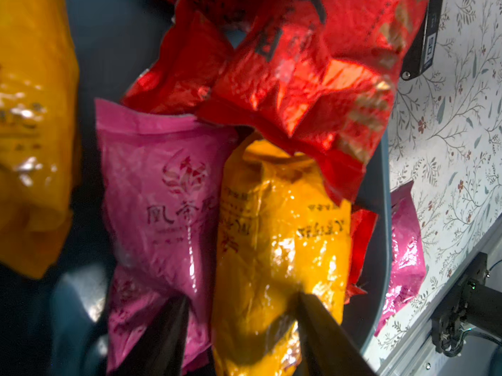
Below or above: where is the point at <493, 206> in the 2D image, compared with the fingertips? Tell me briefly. In the 2D image, the point at <493, 206> is above the fingertips.
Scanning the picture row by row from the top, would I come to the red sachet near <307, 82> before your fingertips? Yes.
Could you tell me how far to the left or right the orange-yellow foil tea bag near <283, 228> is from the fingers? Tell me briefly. Just about 15 millimetres right.
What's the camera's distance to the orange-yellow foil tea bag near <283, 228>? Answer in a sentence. It's roughly 80 millimetres from the lens.
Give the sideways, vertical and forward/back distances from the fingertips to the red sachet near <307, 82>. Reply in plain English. 20 millimetres right, 78 millimetres up and 10 millimetres forward to reach the red sachet near <307, 82>.
